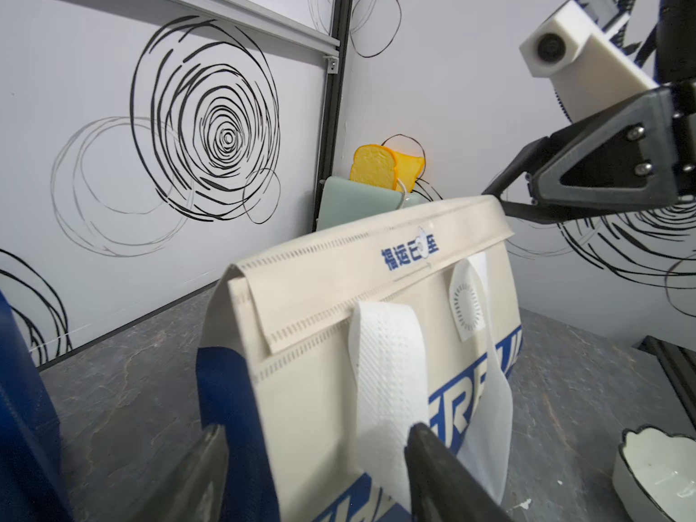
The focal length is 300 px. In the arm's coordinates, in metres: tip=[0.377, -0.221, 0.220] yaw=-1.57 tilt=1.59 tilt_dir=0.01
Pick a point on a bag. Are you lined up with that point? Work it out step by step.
Bag: at (277, 382)
Going straight down, the gripper lands at: (312, 460)
Offset right in the picture ~ -0.014 m
Offset up in the picture ~ 0.007 m
Picture right, in the arm's axes = (cos(yaw), sin(yaw)) = (cos(-1.57), sin(-1.57)) = (0.001, -1.000)
Picture up, in the arm's axes = (-sin(yaw), cos(yaw)) = (1.000, 0.001)
Move = offset right * picture right + offset up * picture up = -0.014 * (0.001, -1.000) + 0.007 * (1.000, 0.001) = (0.007, 0.014) m
New position = tip + move = (0.377, -0.221) + (0.007, 0.014) = (0.384, -0.207) m
Distance to move = sqrt(0.007**2 + 0.014**2) = 0.016 m
Lined up (within 0.02 m)? 0.016 < 0.02, so yes
